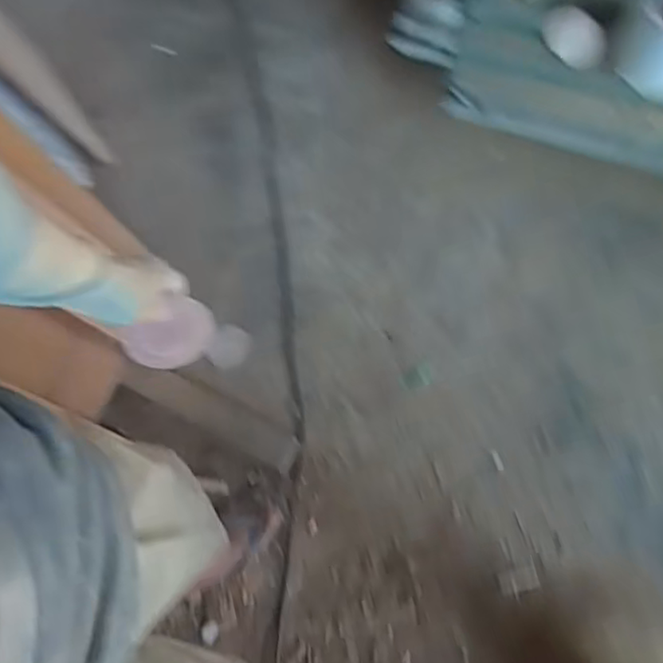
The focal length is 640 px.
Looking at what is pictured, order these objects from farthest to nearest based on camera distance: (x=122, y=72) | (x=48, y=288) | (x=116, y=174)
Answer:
(x=122, y=72) > (x=116, y=174) > (x=48, y=288)

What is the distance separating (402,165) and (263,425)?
666 mm

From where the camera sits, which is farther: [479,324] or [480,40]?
[479,324]

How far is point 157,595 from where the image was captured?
618 millimetres

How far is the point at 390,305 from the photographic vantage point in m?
1.453

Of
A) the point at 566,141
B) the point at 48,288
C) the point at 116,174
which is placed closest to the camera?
the point at 48,288

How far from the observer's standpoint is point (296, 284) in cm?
147.5

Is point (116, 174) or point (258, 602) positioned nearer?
point (258, 602)

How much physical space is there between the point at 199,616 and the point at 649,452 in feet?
3.627

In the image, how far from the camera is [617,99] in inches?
50.49

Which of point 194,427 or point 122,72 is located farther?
point 122,72

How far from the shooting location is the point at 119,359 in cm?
130.4

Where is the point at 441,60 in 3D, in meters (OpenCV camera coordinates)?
(0.233, -0.573, 1.344)

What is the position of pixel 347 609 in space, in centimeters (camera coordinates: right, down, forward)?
(3.0, 52.8, 121.6)

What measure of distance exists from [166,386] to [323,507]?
0.411m

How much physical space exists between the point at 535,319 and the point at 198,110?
988mm

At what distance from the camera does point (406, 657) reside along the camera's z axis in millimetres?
1184

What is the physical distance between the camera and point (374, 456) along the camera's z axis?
1.330 m

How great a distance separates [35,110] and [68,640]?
3.914ft

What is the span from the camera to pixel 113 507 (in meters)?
0.570

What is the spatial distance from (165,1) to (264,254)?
0.771 meters

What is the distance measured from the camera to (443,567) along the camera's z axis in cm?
123.3

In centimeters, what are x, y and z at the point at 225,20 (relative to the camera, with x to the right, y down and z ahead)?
(-28.1, -82.4, 171.7)
